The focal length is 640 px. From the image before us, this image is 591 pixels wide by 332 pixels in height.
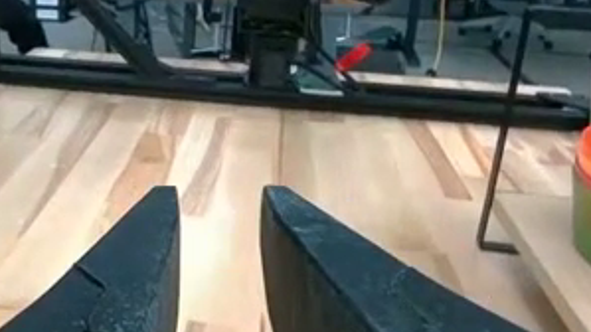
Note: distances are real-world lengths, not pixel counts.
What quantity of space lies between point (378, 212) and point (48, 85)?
0.445 meters

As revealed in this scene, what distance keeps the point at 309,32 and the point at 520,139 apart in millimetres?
257

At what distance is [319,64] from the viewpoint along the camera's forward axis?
78.5cm

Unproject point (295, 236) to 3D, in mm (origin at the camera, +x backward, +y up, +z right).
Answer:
(-89, -9, 0)

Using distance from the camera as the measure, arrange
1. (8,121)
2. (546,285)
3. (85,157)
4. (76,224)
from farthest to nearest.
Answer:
(8,121) → (85,157) → (76,224) → (546,285)

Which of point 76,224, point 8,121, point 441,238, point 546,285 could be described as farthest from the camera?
point 8,121

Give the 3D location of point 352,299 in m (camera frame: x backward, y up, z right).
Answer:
(-0.073, -0.014, 0.006)

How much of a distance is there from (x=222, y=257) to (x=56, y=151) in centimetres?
23.2

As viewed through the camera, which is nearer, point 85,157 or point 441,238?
point 441,238

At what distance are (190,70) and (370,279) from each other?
75.3 centimetres

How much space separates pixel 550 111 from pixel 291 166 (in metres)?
0.356

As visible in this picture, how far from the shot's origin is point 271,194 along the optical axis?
0.341 ft

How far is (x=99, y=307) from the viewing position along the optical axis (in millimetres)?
64

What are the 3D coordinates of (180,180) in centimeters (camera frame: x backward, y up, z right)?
(-56.0, -1.3, -10.1)

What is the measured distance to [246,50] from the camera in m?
0.756

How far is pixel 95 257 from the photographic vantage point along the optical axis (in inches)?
2.99

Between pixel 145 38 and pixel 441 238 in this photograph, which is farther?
pixel 145 38

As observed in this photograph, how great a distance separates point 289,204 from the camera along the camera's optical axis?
0.327 ft

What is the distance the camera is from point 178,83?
29.98 inches

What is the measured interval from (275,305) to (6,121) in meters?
0.622

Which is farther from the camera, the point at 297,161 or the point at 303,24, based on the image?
the point at 303,24

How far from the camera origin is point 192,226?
49.0 cm

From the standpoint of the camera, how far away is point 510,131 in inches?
30.50
